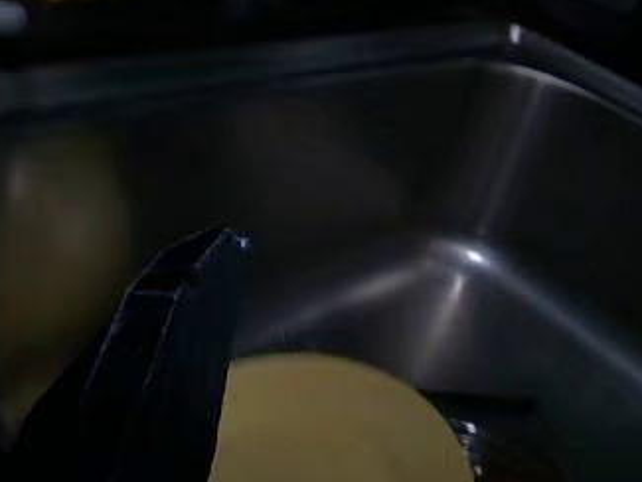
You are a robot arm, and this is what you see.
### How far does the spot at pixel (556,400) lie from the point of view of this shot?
23.2 in

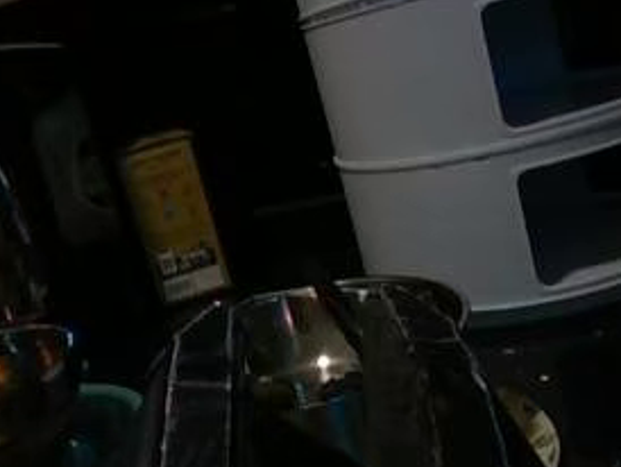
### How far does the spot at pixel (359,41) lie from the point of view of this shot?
22.7 in

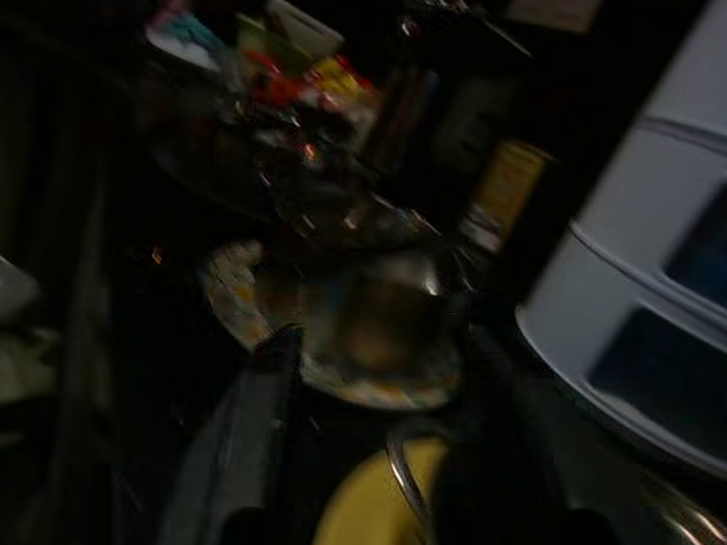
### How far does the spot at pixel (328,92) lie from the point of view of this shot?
35.3 in

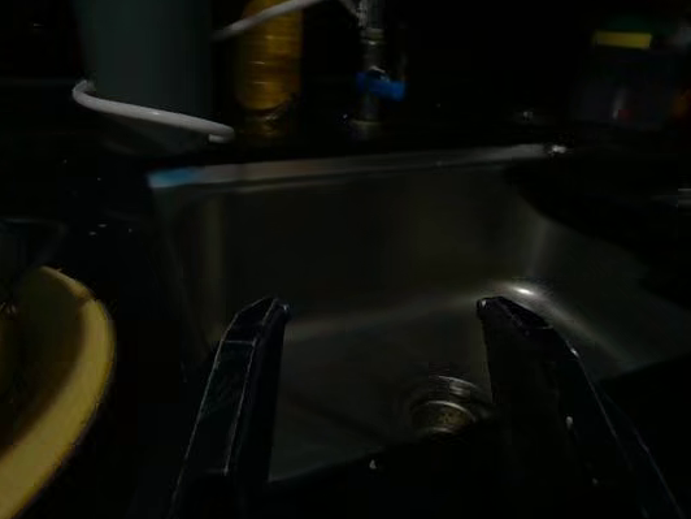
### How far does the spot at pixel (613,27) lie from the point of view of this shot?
27.7 in

